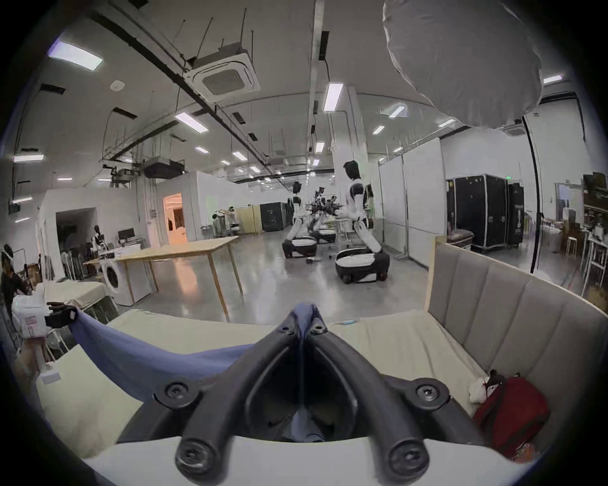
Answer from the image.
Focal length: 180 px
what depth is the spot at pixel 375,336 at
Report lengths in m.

It's about 0.66 m away.

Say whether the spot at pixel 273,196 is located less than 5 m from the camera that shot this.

No

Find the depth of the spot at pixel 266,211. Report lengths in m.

It's about 7.78 m away.

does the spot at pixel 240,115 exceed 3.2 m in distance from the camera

Yes

